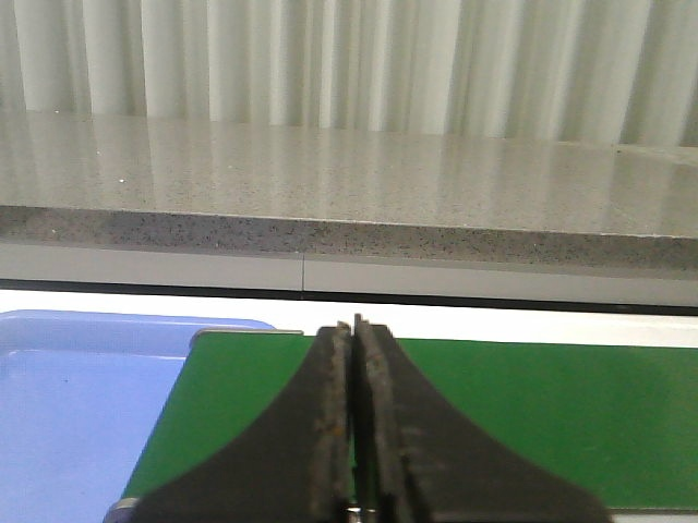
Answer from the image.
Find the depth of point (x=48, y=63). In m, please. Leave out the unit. 1.079
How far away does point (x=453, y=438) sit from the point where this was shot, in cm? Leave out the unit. 7.3
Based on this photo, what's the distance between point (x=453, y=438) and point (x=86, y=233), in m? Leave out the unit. 0.577
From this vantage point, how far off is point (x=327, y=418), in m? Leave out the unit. 0.081
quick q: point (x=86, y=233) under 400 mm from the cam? no
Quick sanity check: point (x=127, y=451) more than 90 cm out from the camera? no
